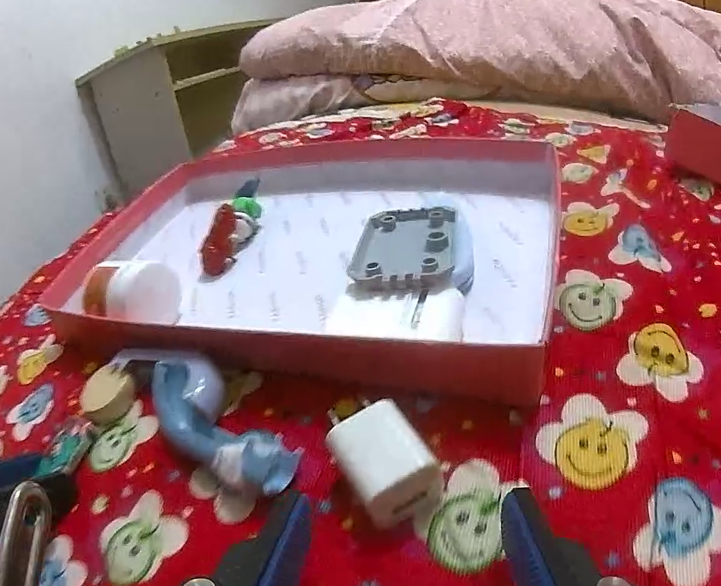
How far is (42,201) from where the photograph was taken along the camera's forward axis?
47.87 inches

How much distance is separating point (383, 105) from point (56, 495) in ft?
2.394

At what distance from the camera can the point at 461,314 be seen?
0.179 metres

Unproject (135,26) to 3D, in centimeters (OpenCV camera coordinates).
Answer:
(-85.6, -104.1, 140.3)

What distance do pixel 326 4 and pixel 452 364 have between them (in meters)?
3.164

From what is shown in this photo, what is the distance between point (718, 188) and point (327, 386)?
0.336 meters

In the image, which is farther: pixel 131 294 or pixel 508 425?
pixel 131 294

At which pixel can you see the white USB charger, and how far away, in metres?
(383, 462), 0.127 metres

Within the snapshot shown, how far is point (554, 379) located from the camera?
0.165 m

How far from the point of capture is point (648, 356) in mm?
161

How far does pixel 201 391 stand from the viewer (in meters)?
0.172

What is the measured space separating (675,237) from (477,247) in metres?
0.123

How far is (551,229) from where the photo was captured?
0.234 metres

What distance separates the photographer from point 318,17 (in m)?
0.799

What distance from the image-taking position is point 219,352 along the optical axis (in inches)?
7.38

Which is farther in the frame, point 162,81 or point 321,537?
point 162,81

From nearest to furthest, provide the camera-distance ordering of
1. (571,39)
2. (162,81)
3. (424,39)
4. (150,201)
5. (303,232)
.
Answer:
(303,232) < (150,201) < (571,39) < (424,39) < (162,81)

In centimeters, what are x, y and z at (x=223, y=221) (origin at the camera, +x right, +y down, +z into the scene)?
(-7.9, -4.3, 26.1)
